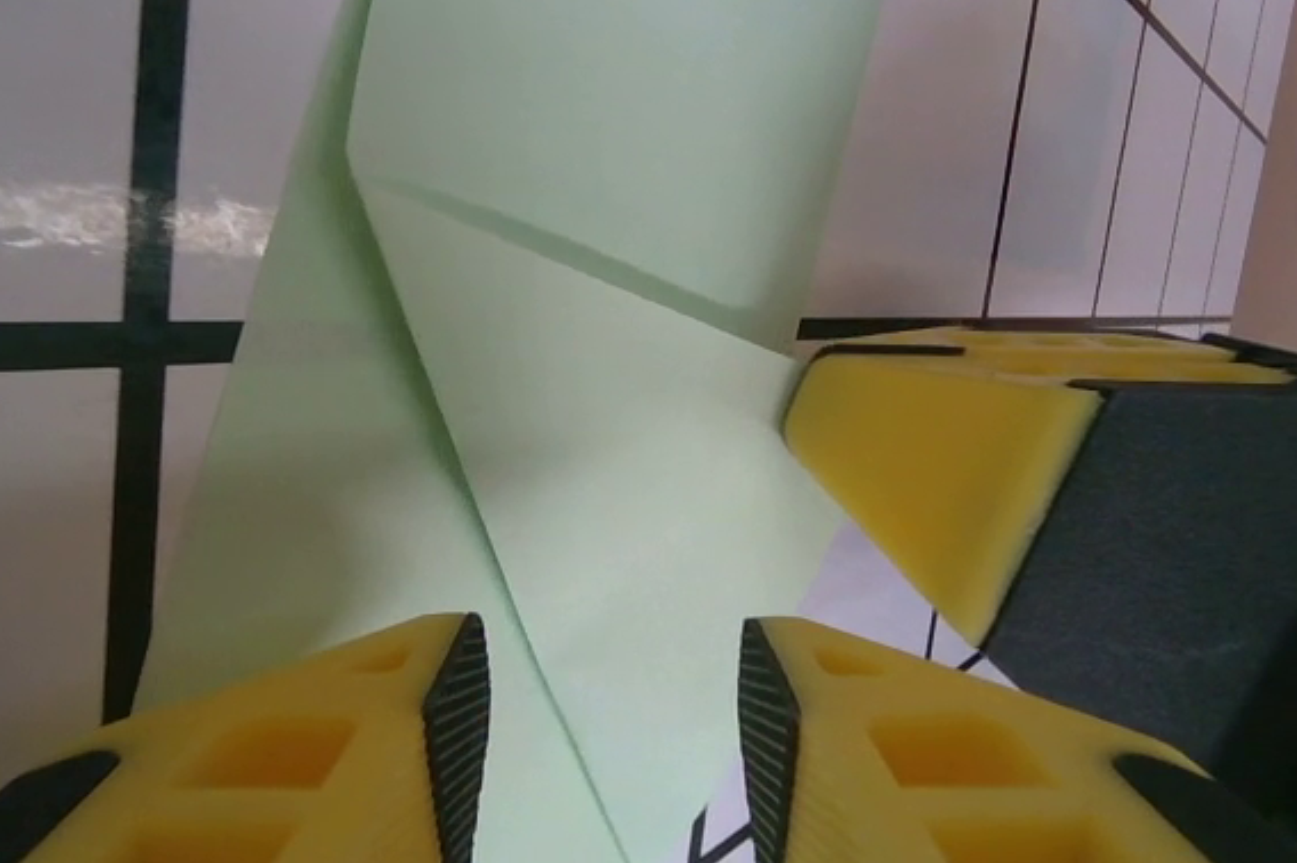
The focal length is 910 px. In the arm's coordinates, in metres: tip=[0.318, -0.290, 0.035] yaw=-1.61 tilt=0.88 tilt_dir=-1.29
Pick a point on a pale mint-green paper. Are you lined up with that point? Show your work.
Pale mint-green paper: at (510, 380)
Going straight down, the gripper lands at: (458, 578)
Offset right in the picture ≈ 0.008 m
Offset up in the picture ≈ 0.023 m
Picture right, in the arm's axes = (cos(yaw), sin(yaw)) = (cos(-1.61), sin(-1.61)) = (-0.039, -0.999)
Picture up, in the arm's axes = (-sin(yaw), cos(yaw)) = (0.999, -0.039)
Move = offset right × picture right + offset up × picture up = 0.008 × (-0.039, -0.999) + 0.023 × (0.999, -0.039) = (0.023, -0.009) m
Target = tip + move = (0.318, -0.290) + (0.023, -0.009) = (0.341, -0.299) m
Distance to move = √(0.023² + (-0.009)²) = 0.025 m
Lined up (within 0.02 m)? 0.025 ≥ 0.02, so no
